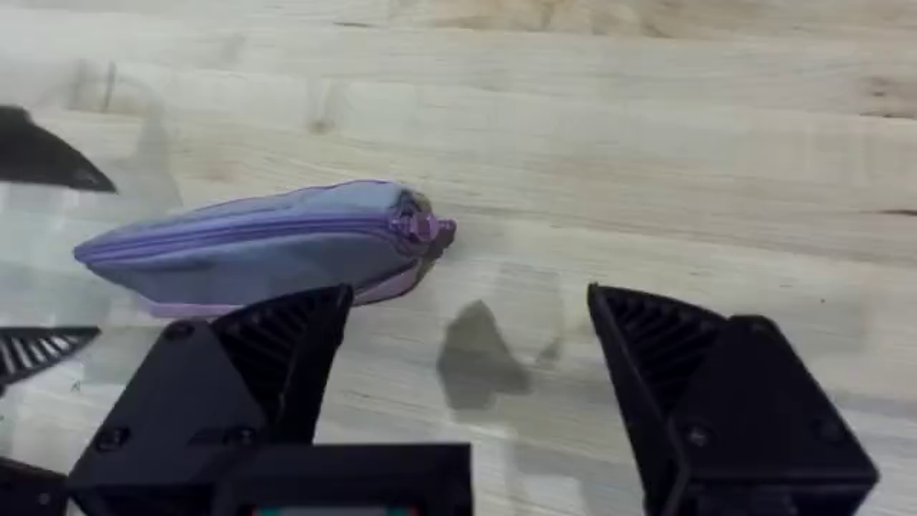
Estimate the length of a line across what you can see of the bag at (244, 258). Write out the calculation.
Actual size ~ 23.6 cm
Edge pixels: (107, 279), (454, 228)
Apparent size = sqrt((454 - 107)**2 + (279 - 228)**2) = 351 px
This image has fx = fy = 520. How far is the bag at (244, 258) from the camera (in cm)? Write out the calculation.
Depth = focal length * actual size / apparent size = 520 * 23.6 / 351 = 35.0 cm
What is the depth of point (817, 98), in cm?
33.4
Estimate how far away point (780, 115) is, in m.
0.34
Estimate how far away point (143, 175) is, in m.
0.43
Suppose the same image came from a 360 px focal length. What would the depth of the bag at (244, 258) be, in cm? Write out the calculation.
Depth = focal length * actual size / apparent size = 360 * 23.6 / 351 = 24.2 cm
